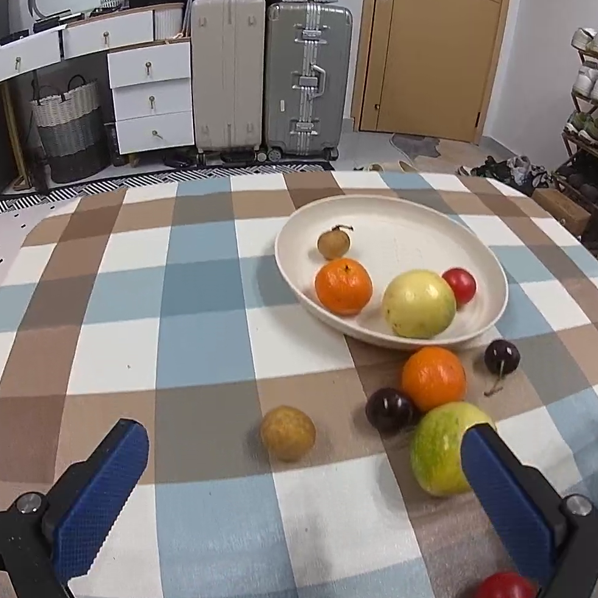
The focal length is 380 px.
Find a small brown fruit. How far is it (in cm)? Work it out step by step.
Pixel: (288, 432)
Edges: (267, 413), (306, 452)
Size in the image = √((306 − 267)² + (452 − 413)²) = 55 px
Real size ≈ 3.4 cm
Depth = focal length × real size ÷ size in the image = 380 × 3.4 ÷ 55 = 23.5 cm
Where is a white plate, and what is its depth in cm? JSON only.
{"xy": [396, 237], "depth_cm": 42.2}
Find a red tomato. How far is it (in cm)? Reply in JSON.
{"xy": [460, 281], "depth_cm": 32.5}
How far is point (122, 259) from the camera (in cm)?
37.3
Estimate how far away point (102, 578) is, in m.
0.16
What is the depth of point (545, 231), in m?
0.50
